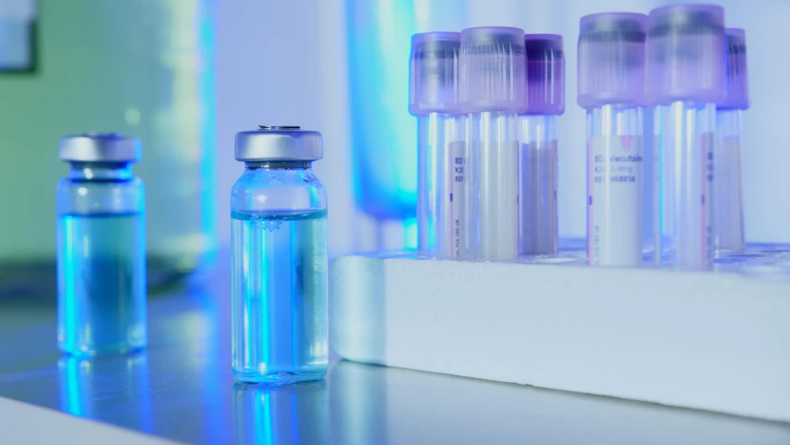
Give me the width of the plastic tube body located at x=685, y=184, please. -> 12 millimetres, roughly.
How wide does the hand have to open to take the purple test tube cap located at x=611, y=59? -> Probably around 16 millimetres.
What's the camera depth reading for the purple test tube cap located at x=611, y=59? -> Approximately 327 millimetres.
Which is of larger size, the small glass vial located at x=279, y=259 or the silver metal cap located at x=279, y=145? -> bigger is the small glass vial
